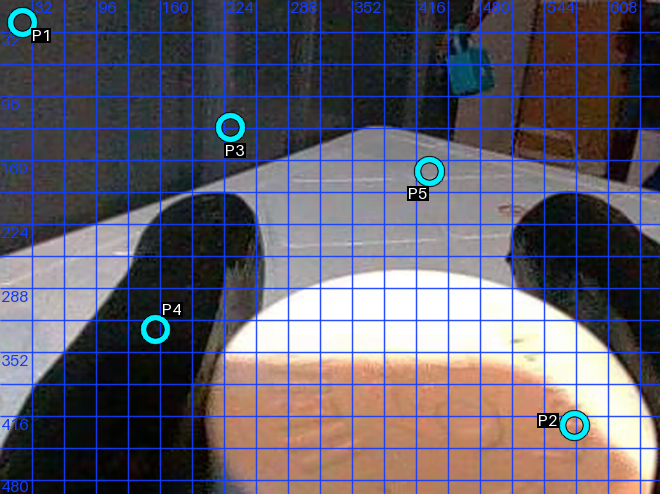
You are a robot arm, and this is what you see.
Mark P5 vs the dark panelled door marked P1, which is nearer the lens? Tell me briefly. It's the dark panelled door marked P1.
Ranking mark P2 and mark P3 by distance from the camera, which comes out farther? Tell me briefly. Probably mark P3.
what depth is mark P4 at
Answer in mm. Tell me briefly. I'd say 69 millimeters.
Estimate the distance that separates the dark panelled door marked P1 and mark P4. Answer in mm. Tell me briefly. That's roughly 347 millimeters.
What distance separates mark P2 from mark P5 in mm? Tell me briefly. Just about 518 millimeters.
